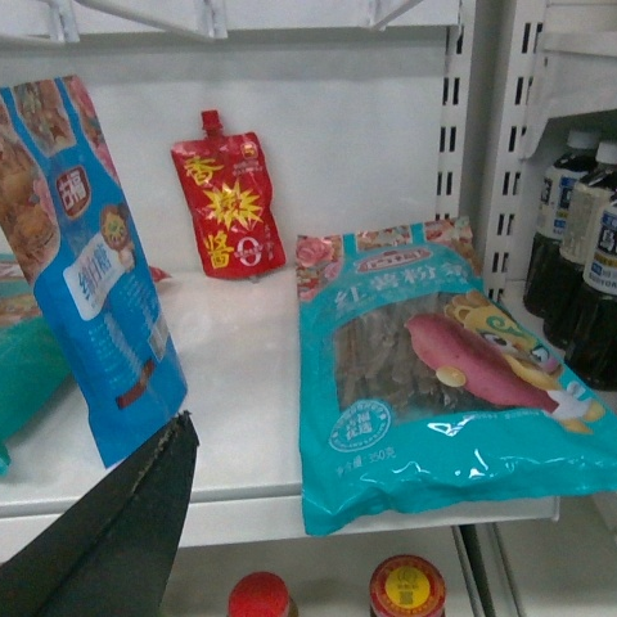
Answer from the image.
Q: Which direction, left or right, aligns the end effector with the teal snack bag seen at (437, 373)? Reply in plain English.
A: Compared with the jaws, the teal snack bag seen at (437, 373) is off to the right.
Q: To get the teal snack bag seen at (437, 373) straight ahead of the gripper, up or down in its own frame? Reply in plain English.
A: In gripper coordinates, pointing straight at the teal snack bag seen at (437, 373) requires the gripper to move down.
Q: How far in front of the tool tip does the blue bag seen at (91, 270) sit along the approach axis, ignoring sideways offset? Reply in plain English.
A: Only counting the approach direction, the blue bag seen at (91, 270) is forward of the fingertip plane by 20.2 centimetres.
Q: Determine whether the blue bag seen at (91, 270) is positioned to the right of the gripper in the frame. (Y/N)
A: N
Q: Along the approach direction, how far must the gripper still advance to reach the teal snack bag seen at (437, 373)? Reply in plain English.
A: Depth-wise, along the approach, the teal snack bag seen at (437, 373) lies in front of the fingers by 20.6 centimetres.
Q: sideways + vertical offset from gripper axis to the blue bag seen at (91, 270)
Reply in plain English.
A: To center the blue bag seen at (91, 270) on the tool axis, the gripper moves 16.3 centimetres to the left and 5.8 centimetres down.
